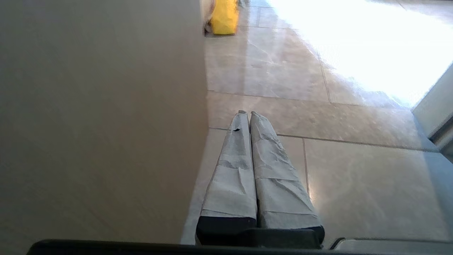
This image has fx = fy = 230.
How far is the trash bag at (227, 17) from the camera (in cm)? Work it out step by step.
True span ≈ 18.5 cm
Edge pixels: (211, 17), (238, 17)
Span in the image = 238 - 211 = 27 px
Depth = focal length · true span / span in the image = 230 · 18.5 / 27 = 157.6 cm
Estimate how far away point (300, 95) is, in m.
1.187
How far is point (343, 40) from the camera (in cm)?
160.0
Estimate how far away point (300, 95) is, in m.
1.187
